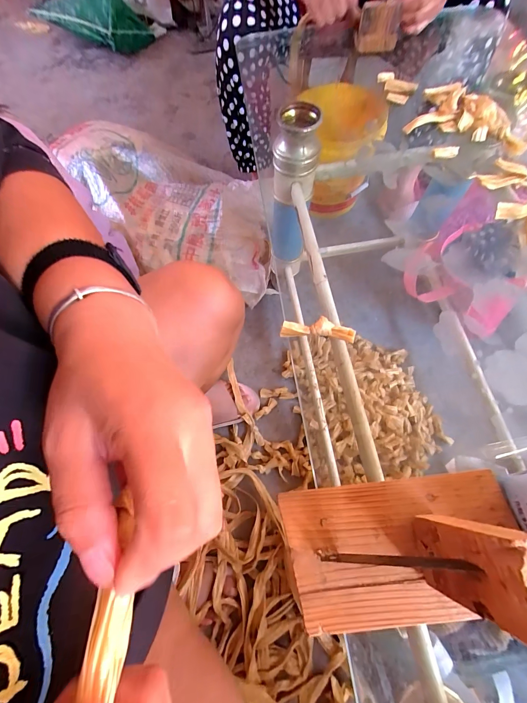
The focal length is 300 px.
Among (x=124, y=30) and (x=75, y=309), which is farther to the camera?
(x=124, y=30)

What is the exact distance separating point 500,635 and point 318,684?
0.34 meters

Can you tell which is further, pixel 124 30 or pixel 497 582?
pixel 124 30

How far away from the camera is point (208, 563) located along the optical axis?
24.23 inches

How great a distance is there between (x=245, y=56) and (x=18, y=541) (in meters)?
0.84

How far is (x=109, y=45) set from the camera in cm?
120.1

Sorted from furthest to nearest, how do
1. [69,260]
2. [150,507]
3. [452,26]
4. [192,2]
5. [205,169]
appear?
[192,2] > [205,169] > [452,26] > [69,260] > [150,507]

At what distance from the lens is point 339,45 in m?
0.76

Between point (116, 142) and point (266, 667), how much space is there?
4.100ft

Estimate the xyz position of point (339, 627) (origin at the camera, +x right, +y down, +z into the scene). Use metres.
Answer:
(0.050, 0.185, 0.206)

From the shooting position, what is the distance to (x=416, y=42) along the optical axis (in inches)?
27.13

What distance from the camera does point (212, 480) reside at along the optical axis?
14.1 centimetres

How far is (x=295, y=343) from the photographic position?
0.81m

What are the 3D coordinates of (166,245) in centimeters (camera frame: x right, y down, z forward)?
(-25.0, -27.2, 76.9)

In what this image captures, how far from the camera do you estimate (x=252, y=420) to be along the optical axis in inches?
27.92

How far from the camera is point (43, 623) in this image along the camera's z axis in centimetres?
16.1

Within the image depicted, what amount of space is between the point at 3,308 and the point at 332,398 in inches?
25.07

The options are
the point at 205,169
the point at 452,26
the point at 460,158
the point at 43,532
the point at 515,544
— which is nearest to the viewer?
the point at 515,544

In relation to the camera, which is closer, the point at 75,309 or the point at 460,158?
the point at 75,309

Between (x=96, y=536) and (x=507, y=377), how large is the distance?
364 mm

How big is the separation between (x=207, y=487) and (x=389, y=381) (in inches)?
26.32

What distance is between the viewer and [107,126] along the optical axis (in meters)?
0.85

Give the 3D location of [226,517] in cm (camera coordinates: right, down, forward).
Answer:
(-8.1, 35.0, 64.0)
